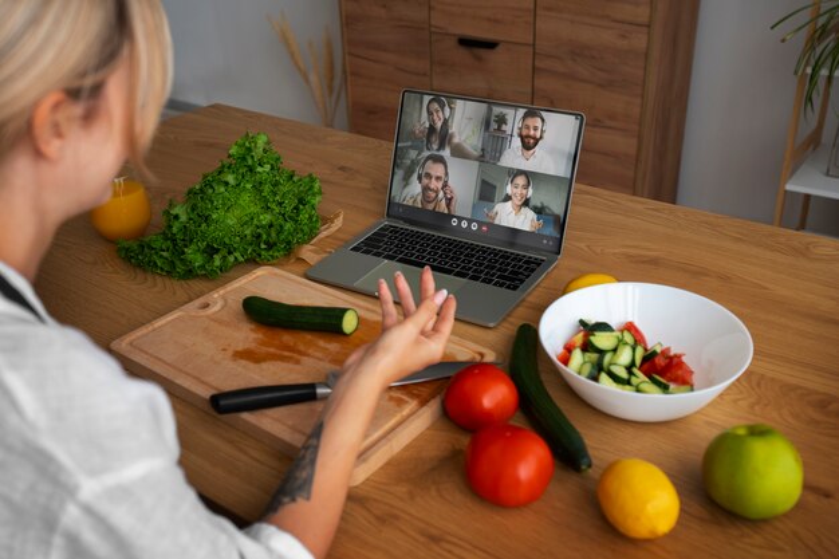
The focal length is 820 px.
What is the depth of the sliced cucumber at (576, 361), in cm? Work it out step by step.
Endpoints: (580, 348), (571, 370)
Actual size ≈ 3.2 cm
Size in the image = √((580 − 571)² + (370 − 348)²) = 24 px
Depth = focal length × actual size ÷ size in the image = 820 × 3.2 ÷ 24 = 109.3 cm
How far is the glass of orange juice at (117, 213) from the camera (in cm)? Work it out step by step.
Endpoints: (121, 177), (121, 240)
Actual size ≈ 12.5 cm
Size in the image = 240 − 177 = 63 px
Depth = focal length × actual size ÷ size in the image = 820 × 12.5 ÷ 63 = 162.7 cm
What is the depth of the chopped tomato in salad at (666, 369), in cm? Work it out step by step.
Endpoints: (643, 357), (693, 373)
Actual size ≈ 7.3 cm
Size in the image = √((693 − 643)² + (373 − 357)²) = 52 px
Depth = focal length × actual size ÷ size in the image = 820 × 7.3 ÷ 52 = 115.1 cm
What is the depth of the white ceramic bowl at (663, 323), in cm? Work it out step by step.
Endpoints: (541, 346), (754, 346)
Actual size ≈ 31.2 cm
Size in the image = 754 − 541 = 213 px
Depth = focal length × actual size ÷ size in the image = 820 × 31.2 ÷ 213 = 120.1 cm
